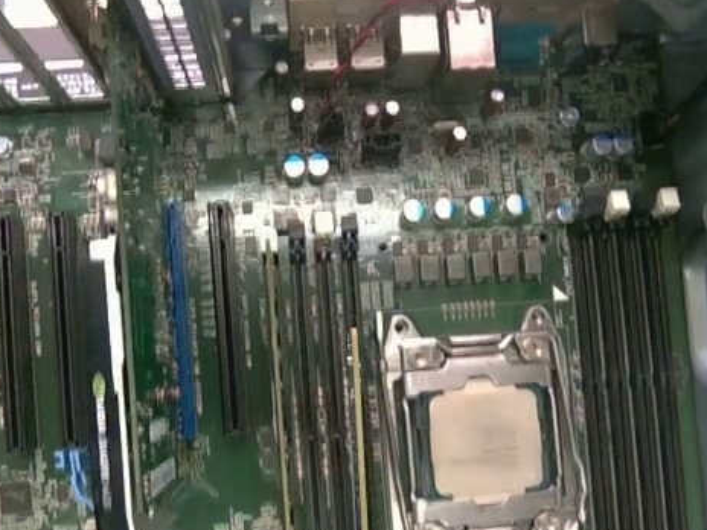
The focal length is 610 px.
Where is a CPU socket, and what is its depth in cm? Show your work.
Location: (485, 468)
Opposite edges: (386, 448), (572, 428)
Apparent span = sqrt((572 - 386)^2 + (448 - 428)^2) = 187 px
Actual span: about 7.6 cm
Distance = focal length * actual span / apparent span = 610 * 7.6 / 187 = 24.8 cm
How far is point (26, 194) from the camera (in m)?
0.236
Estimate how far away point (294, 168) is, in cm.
23.6
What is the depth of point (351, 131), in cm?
24.3
